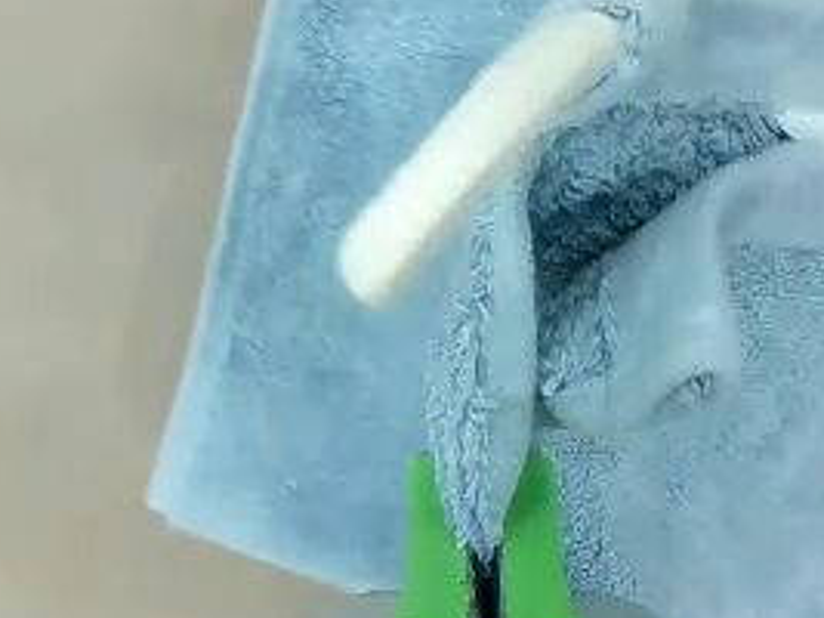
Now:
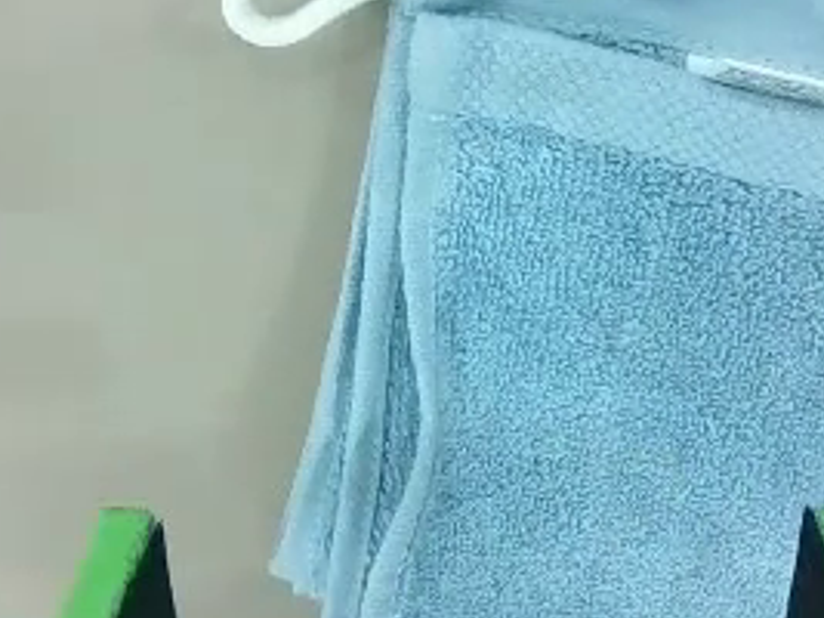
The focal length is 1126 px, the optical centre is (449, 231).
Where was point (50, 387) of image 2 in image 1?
out of view
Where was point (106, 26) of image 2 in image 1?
out of view
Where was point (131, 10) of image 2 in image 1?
out of view
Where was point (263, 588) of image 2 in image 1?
[148, 536]
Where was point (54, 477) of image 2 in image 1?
out of view
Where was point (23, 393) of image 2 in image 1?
out of view
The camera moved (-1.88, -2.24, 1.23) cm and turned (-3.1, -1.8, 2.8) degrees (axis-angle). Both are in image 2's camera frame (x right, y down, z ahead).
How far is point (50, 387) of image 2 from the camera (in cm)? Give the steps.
Same point in image 1: out of view, so can't triangulate
Depth by eye ≈ 25.4 cm
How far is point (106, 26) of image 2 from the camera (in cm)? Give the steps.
Same point in image 1: out of view, so can't triangulate
Depth by eye ≈ 21.5 cm
